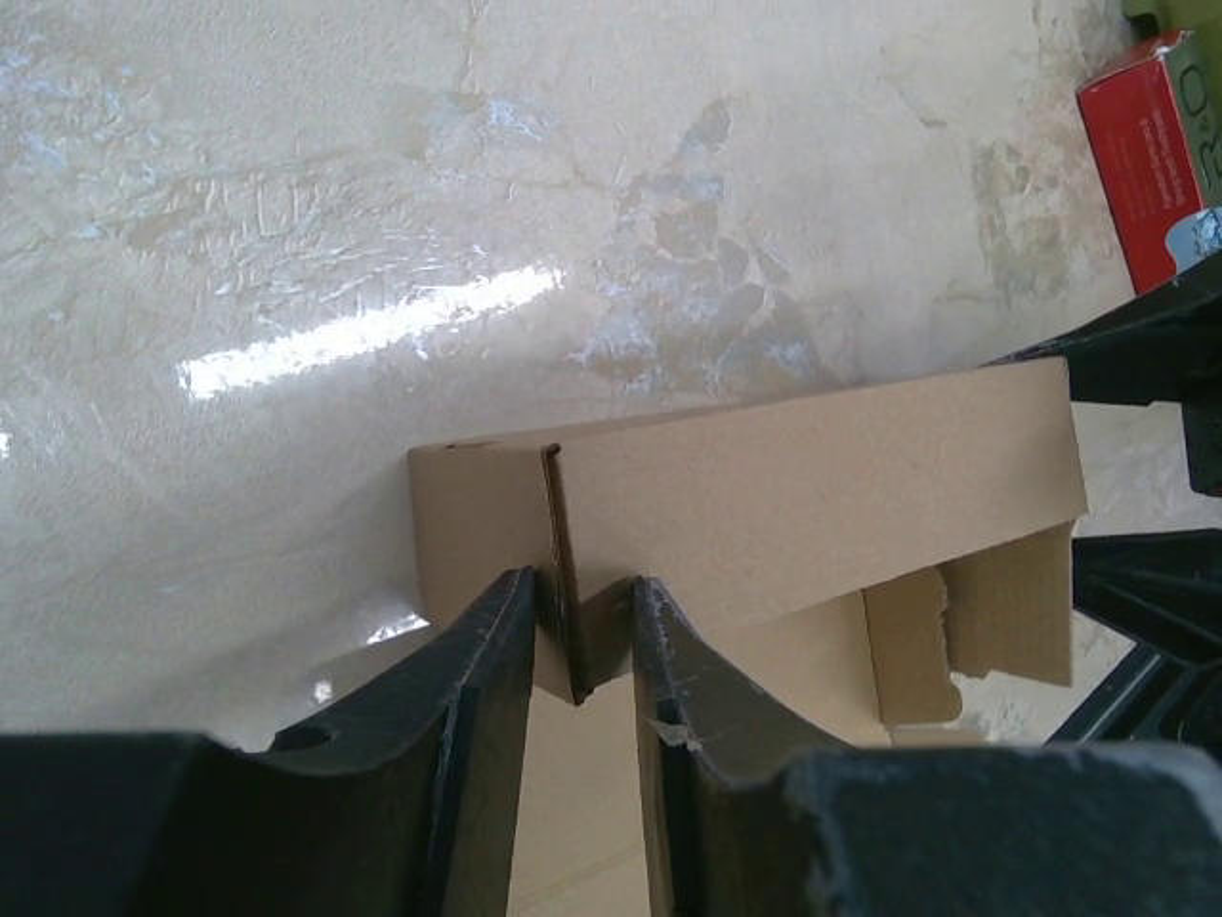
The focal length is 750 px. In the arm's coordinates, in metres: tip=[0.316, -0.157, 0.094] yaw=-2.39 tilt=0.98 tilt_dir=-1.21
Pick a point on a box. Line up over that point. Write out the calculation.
Box: at (802, 486)
Where the gripper would land: (582, 587)
Error right in the picture ≈ 0.052 m
Error up in the picture ≈ 0.020 m
Picture right, in the arm's axes = (cos(yaw), sin(yaw)) = (cos(-2.39), sin(-2.39)) = (-0.731, -0.683)
Picture up, in the arm's axes = (-sin(yaw), cos(yaw)) = (0.683, -0.731)
Move = error right × picture right + error up × picture up = 0.052 × (-0.731, -0.683) + 0.020 × (0.683, -0.731) = (-0.024, -0.050) m
Target = tip + move = (0.316, -0.157) + (-0.024, -0.050) = (0.292, -0.207) m
Length of the move = √((-0.024)² + (-0.050)²) = 0.055 m
Lined up before the move (within 0.02 m)? 0.055 ≥ 0.02, so no
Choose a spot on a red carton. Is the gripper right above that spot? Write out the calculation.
Red carton: at (1146, 153)
Where the gripper would land: (582, 587)
Error right in the picture ≈ 0.362 m
Error up in the picture ≈ 0.195 m
Picture right, in the arm's axes = (cos(yaw), sin(yaw)) = (cos(-2.39), sin(-2.39)) = (-0.731, -0.683)
Picture up, in the arm's axes = (-sin(yaw), cos(yaw)) = (0.683, -0.731)
Move = error right × picture right + error up × picture up = 0.362 × (-0.731, -0.683) + 0.195 × (0.683, -0.731) = (-0.131, -0.390) m
Target = tip + move = (0.316, -0.157) + (-0.131, -0.390) = (0.185, -0.547) m
Length of the move = √((-0.131)² + (-0.390)²) = 0.411 m
Lined up (within 0.02 m)? 0.411 ≥ 0.02, so no
